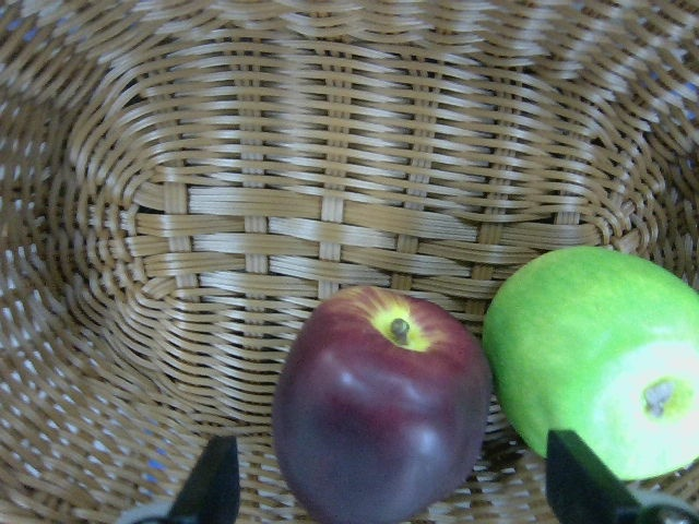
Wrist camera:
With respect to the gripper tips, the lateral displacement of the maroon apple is 3 millimetres left.
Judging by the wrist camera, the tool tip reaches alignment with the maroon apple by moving up.
